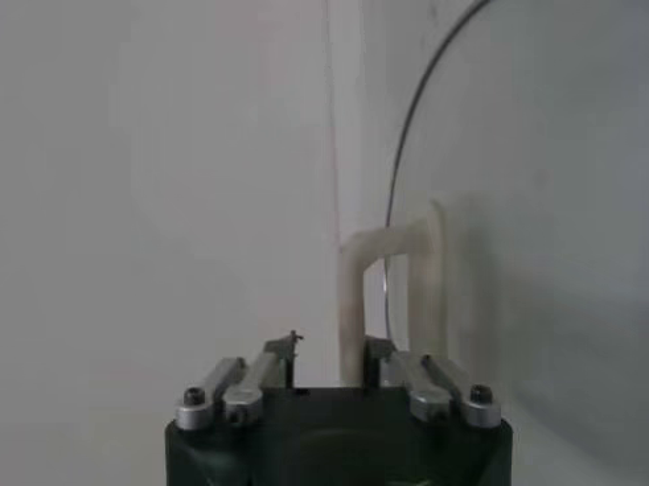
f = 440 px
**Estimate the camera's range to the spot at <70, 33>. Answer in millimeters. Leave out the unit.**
448

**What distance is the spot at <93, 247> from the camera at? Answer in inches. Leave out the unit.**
17.9

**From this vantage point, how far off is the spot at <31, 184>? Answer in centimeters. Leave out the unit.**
44.0

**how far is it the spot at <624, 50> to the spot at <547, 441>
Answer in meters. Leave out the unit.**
0.139

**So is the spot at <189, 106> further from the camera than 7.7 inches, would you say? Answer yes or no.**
Yes.

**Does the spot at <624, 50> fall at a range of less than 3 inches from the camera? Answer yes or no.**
No.

